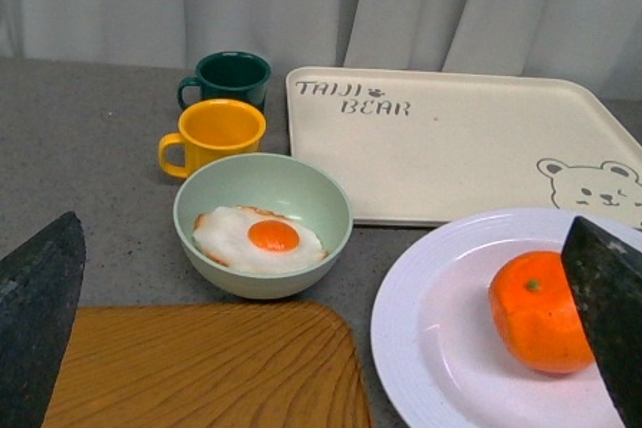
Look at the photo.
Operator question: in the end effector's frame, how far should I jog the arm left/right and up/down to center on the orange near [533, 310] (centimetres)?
Right 16.1 centimetres, then down 21.5 centimetres.
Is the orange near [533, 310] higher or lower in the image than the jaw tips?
Lower.
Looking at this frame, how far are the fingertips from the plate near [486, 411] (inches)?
13.3 inches.
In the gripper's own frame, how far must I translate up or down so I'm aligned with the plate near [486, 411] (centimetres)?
Down 27.3 centimetres.
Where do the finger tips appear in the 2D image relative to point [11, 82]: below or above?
Below.
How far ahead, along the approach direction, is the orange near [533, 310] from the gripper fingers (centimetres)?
17.7 centimetres.
